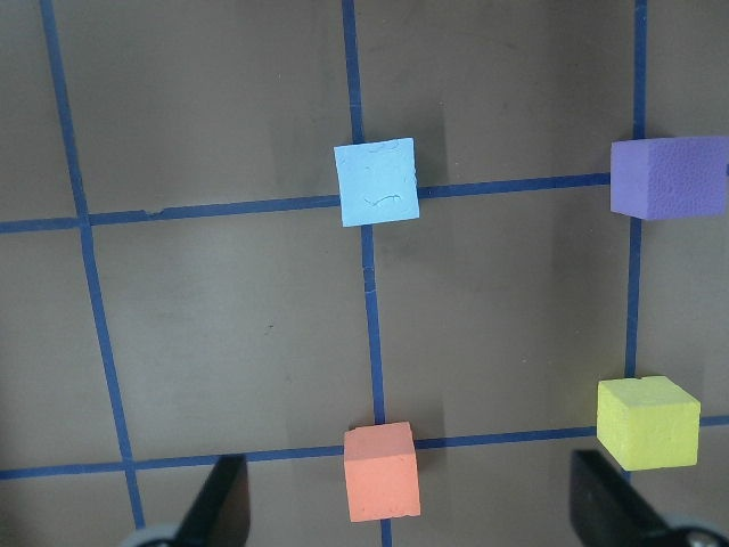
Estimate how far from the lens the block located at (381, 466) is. The range from the camera to the block located at (381, 466) is 17.6 in.
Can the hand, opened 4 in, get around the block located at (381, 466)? yes
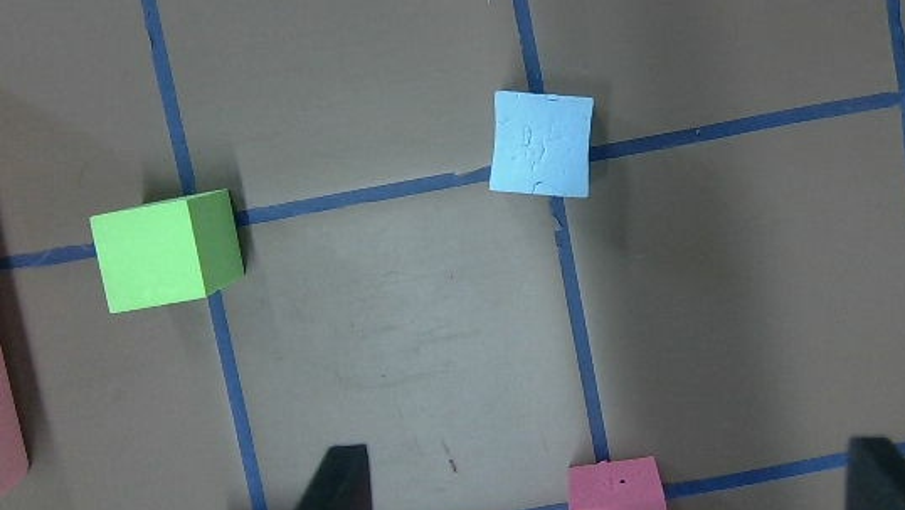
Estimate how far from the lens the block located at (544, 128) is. The range from the camera to the block located at (544, 128) is 18.3 in.
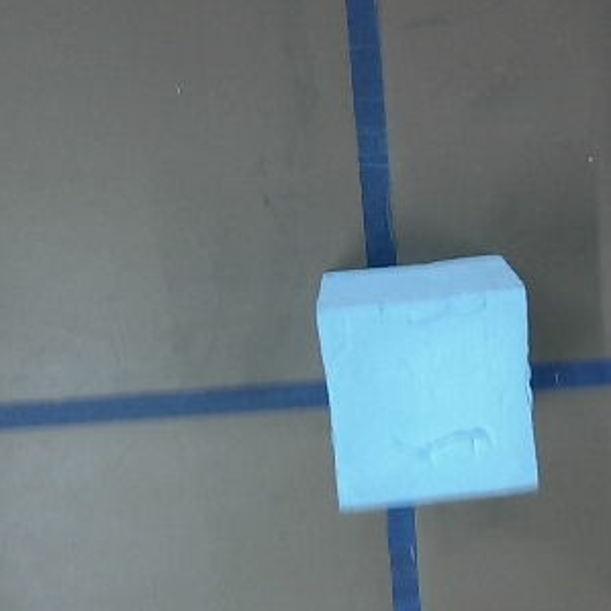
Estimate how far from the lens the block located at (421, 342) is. The range from the camera to the block located at (421, 342) is 10.5 in.
